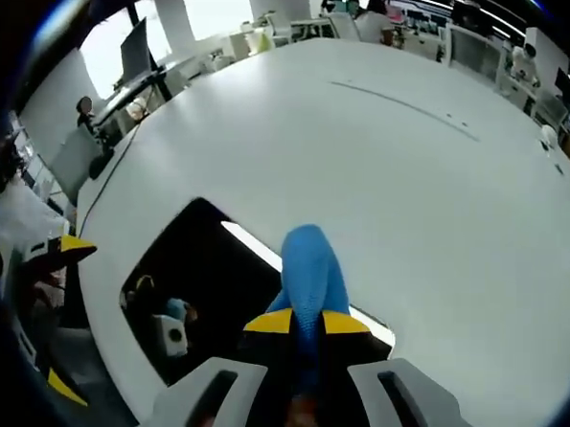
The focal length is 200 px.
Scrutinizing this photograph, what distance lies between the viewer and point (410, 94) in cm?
28.0

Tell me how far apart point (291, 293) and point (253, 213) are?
3.61 inches

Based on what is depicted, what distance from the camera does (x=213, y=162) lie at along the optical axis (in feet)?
0.781

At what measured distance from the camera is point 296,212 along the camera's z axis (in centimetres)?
17.6

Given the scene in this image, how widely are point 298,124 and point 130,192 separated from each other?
275 millimetres

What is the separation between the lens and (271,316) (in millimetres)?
94

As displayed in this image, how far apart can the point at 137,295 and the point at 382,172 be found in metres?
0.279

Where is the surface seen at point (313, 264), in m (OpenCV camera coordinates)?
(0.018, 0.031, 0.121)

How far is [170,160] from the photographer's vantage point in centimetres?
26.8

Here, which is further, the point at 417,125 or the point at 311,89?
the point at 311,89

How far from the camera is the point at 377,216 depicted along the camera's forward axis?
0.524ft

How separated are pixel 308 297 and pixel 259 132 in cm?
22.1

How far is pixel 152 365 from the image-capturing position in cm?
11.3

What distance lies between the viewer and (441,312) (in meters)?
0.105

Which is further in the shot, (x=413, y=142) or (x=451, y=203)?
(x=413, y=142)

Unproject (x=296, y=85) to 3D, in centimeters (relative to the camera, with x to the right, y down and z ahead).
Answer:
(1.9, -24.6, 33.3)

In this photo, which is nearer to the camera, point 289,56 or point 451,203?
point 451,203
